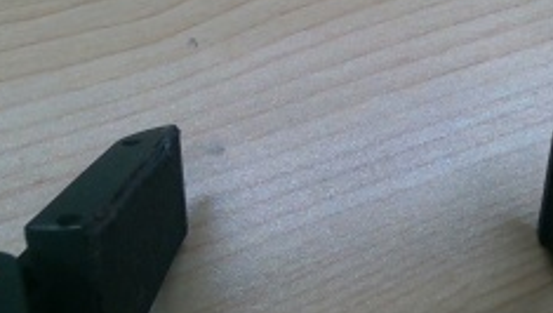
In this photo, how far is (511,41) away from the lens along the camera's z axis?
124mm

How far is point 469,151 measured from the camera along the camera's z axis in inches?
4.40

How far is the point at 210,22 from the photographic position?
0.132 meters

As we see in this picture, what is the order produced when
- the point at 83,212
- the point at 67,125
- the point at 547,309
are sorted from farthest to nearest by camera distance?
the point at 67,125 → the point at 547,309 → the point at 83,212

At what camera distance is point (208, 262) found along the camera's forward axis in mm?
105

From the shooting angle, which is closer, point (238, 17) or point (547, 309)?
point (547, 309)

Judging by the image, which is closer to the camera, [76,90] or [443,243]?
[443,243]

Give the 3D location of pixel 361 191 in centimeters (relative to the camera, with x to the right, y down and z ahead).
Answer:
(1.8, 0.8, 10.9)

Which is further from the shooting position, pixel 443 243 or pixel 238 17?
pixel 238 17

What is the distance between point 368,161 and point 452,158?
19mm

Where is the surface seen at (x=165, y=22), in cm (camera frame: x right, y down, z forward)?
(-2.8, -3.5, 13.2)

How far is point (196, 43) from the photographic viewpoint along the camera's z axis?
129 millimetres

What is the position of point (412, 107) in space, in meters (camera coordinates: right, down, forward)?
(0.032, -0.012, 0.117)

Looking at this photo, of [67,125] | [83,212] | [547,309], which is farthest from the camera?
[67,125]

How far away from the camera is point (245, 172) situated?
0.113 meters

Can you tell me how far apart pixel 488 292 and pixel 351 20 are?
7.3cm

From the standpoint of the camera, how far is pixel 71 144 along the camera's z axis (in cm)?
11.9

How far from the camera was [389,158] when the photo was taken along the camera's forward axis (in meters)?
0.112

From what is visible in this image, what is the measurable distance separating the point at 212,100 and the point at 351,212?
4.2 centimetres

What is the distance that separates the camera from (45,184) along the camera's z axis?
11.5 centimetres

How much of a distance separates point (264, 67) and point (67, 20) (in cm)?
5.4

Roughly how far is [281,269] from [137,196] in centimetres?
4.0
